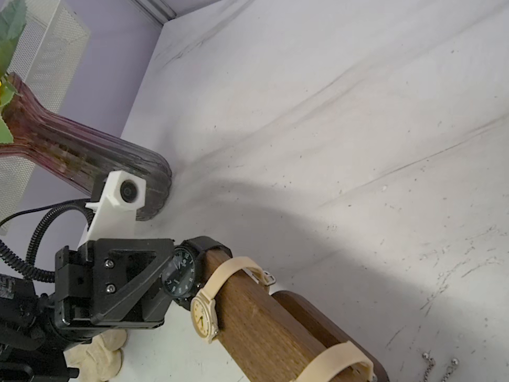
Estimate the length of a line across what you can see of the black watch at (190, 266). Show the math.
True size ≈ 5.7 cm
Edge pixels: (168, 294), (213, 239)
Size in pixels = √((213 - 168)² + (294 - 239)²) = 71 px
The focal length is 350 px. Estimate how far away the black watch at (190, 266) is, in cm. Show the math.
Depth = focal length × true size / size in pixels = 350 × 5.7 / 71 = 28.1 cm
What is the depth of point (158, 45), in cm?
70.2
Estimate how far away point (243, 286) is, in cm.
25.7
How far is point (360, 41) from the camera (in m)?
0.372
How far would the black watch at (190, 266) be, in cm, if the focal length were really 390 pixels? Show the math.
Depth = focal length × true size / size in pixels = 390 × 5.7 / 71 = 31.3 cm
